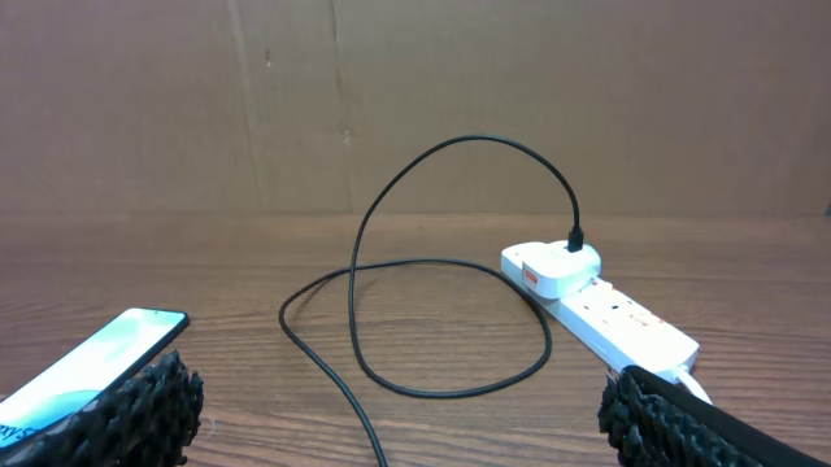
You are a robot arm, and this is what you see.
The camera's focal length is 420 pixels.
Taken left-right from the claw, the white power strip near (630, 337) is located 17.3 cm to the right.
The straight-line distance between the gripper tips and the phone near (120, 349) is 39.1 cm.
The approach depth from the fingertips to the white power strip near (630, 337) is about 19.8 cm.
